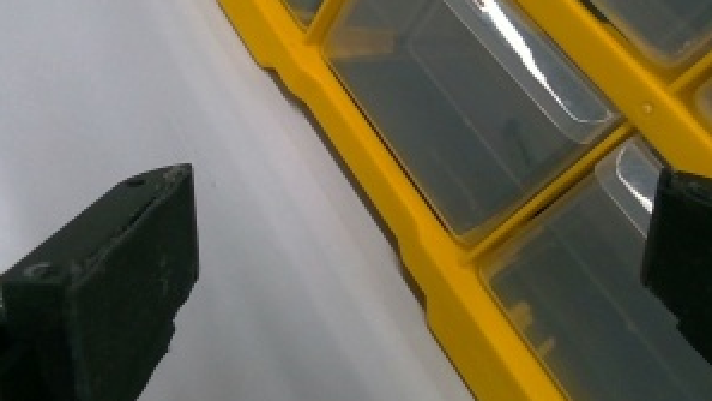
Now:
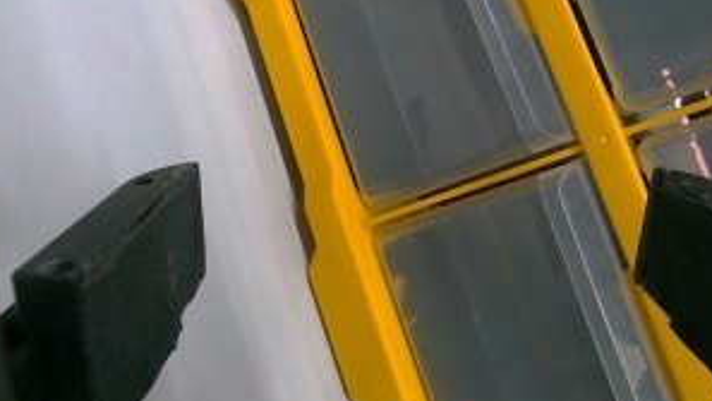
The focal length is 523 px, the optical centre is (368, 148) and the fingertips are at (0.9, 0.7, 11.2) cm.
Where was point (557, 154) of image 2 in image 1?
[610, 138]
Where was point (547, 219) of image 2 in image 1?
[619, 208]
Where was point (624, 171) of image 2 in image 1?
[683, 131]
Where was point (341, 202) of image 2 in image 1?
[432, 248]
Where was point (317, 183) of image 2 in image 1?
[407, 237]
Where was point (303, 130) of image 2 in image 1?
[383, 195]
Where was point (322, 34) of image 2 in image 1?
[374, 103]
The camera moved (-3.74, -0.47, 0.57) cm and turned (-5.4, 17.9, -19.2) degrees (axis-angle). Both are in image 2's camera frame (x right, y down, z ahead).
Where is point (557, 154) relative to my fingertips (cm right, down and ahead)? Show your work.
Match in image 1: (610, 138)
Lens distortion: small
Without the rotation = (610, 138) rotated by (5.4, -17.9, 19.2) degrees = (433, 140)
Disparity in x = 433 - 557 = -124 px
Pixels from centre = 433 - 368 = 65 px
Depth = (focal length * move right - pixels from centre * move ahead) / disparity = (523 * (-3.74) - 65 * 0.57) / (-124) = (-1956.02 - 37.05) / (-124) = -1993.07 / (-124) = 16.1 cm
Right of the camera = (x - centre x) * depth / focal length = (557 - 368) * 16.1 / 523 = 5.8 cm
Down from the camera = (y - centre y) * depth / focal length = (154 - 148) * 16.1 / 523 = 0.2 cm
From the fingertips = (right, down, depth) - fingertips = (5.8, 0.2, 16.1) - (0.9, 0.7, 11.2) = (4.9, -0.5, 4.9) cm
Between the fingers? no
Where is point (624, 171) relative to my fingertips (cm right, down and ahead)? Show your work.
Match in image 1: (683, 131)
Lens distortion: small
Without the rotation = (683, 131) rotated by (5.4, -17.9, 19.2) degrees = (490, 154)
Disparity in x = 490 - 624 = -134 px
Pixels from centre = 490 - 368 = 122 px
Depth = (focal length * move right - pixels from centre * move ahead) / disparity = (523 * (-3.74) - 122 * 0.57) / (-134) = (-1956.02 - 69.54) / (-134) = -2025.56 / (-134) = 15.1 cm
Right of the camera = (x - centre x) * depth / focal length = (624 - 368) * 15.1 / 523 = 7.4 cm
Down from the camera = (y - centre y) * depth / focal length = (171 - 148) * 15.1 / 523 = 0.7 cm
From the fingertips = (right, down, depth) - fingertips = (7.4, 0.7, 15.1) - (0.9, 0.7, 11.2) = (6.5, 0.0, 3.9) cm
Between the fingers? no
